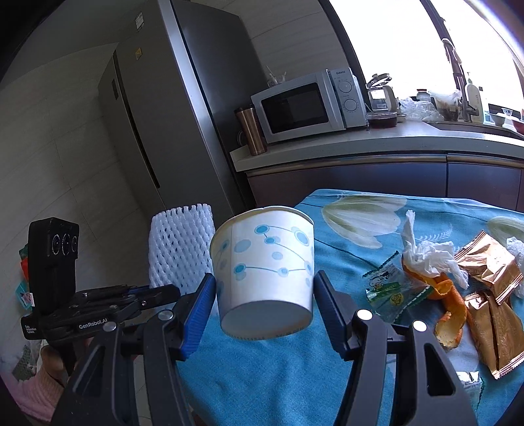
- Trimming a strip off just one side edge, which side, left or right, would you crop to cut out the crumpled tissue but keep the paper cup?
A) left B) right
- B) right
- Suppose a caption reads 'the crumpled tissue appears on the right side of the paper cup'. Is the caption correct?
A) no B) yes
- B) yes
